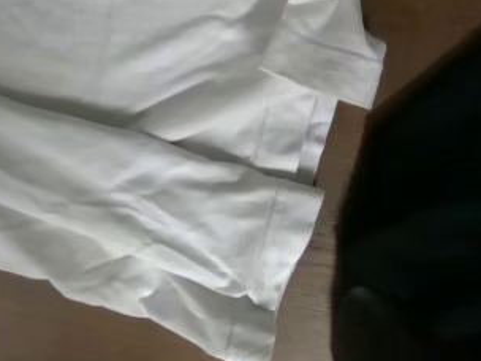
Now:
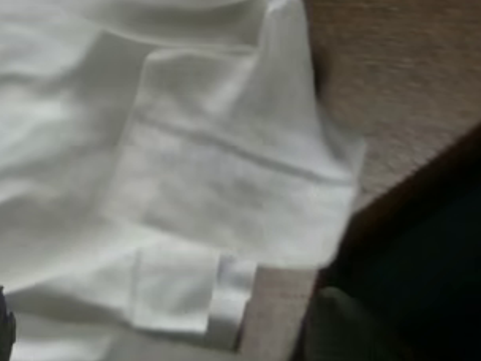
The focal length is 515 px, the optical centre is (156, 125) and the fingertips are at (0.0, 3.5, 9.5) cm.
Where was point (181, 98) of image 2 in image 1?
[301, 20]
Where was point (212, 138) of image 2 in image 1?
[313, 40]
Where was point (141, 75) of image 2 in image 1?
[283, 10]
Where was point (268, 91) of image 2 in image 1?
[340, 18]
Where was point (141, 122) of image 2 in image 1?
[283, 28]
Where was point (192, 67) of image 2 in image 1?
[307, 6]
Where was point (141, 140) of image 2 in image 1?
[282, 36]
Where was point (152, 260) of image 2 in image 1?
[271, 123]
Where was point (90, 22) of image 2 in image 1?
out of view
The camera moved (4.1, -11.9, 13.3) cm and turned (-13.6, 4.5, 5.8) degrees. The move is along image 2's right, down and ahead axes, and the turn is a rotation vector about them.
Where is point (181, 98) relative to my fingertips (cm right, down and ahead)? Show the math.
Same point in image 1: (301, 20)
Lens distortion: small
Corrected for the turn = (301, 20) rotated by (13.6, -4.5, -5.8) degrees = (250, -126)
Parallax in y = -126 - 98 = -224 px
Pixels from centre = -126 - 125 = -251 px
Depth = (focal length × move down - pixels from centre × move ahead) / parallax = (515 × (-11.9) - (-251) × 13.3) / (-224) = (-6128.5 - (-3338.3)) / (-224) = -2790.2 / (-224) = 12.5 cm
Right of the camera = (x - centre x) × depth / focal length = (181 - 156) × 12.5 / 515 = 0.6 cm
Down from the camera = (y - centre y) × depth / focal length = (98 - 125) × 12.5 / 515 = -0.7 cm
From the fingertips = (right, down, depth) - fingertips = (0.6, -0.7, 12.5) - (0.0, 3.5, 9.5) = (0.6, -4.2, 3.0) cm
Between the fingers? no
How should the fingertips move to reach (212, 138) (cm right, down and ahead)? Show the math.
Same point in image 1: (313, 40)
Lens distortion: small
Corrected for the turn = (313, 40) rotated by (13.6, -4.5, -5.8) degrees = (263, -105)
Parallax in y = -105 - 138 = -243 px
Pixels from centre = -105 - 125 = -230 px
Depth = (focal length × move down - pixels from centre × move ahead) / parallax = (515 × (-11.9) - (-230) × 13.3) / (-243) = (-6128.5 - (-3059)) / (-243) = -3069.5 / (-243) = 12.6 cm
Right of the camera = (x - centre x) × depth / focal length = (212 - 156) × 12.6 / 515 = 1.4 cm
Down from the camera = (y - centre y) × depth / focal length = (138 - 125) × 12.6 / 515 = 0.3 cm
From the fingertips = (right, down, depth) - fingertips = (1.4, 0.3, 12.6) - (0.0, 3.5, 9.5) = (1.4, -3.2, 3.1) cm
Between the fingers? no
